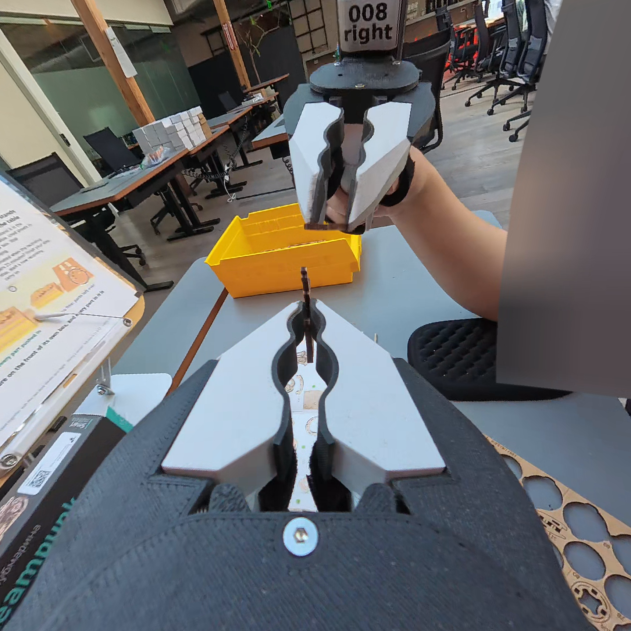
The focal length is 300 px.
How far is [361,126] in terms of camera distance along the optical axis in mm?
218

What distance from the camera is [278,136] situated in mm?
1561

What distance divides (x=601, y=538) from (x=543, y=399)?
132 mm

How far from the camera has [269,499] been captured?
306mm

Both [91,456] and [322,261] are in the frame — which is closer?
[91,456]

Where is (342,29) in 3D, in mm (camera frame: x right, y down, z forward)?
(17, -191, 209)

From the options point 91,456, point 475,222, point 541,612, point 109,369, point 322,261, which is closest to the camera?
point 541,612

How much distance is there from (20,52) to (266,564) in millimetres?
6315

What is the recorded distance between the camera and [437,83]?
2065 mm

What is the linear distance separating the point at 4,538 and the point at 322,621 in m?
0.26

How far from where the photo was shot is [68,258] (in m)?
0.39

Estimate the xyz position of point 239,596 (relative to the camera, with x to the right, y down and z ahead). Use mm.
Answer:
(-11, 41, 41)

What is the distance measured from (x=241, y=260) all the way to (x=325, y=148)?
16.78 inches

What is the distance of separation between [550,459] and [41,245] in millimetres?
619

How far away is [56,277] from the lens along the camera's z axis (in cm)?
36.5

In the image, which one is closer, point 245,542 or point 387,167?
point 245,542

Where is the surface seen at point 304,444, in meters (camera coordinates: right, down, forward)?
(-0.014, 0.152, 0.343)

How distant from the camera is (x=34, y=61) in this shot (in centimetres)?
400.3

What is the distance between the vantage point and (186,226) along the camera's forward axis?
3187mm

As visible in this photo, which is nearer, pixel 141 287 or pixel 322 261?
pixel 141 287

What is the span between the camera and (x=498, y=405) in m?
0.34

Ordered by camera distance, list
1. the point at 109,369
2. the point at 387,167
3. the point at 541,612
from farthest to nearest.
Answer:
the point at 109,369 > the point at 387,167 > the point at 541,612

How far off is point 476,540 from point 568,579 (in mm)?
288
